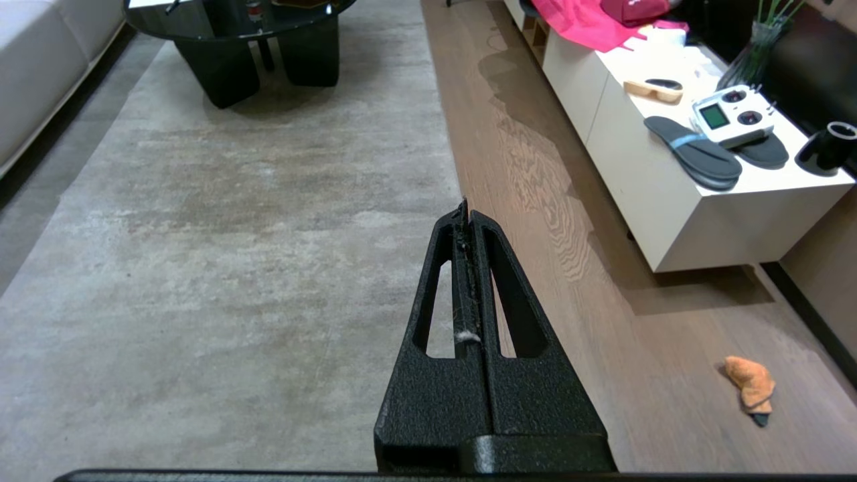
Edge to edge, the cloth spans 87 mm.
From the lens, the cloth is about 1066 mm away.
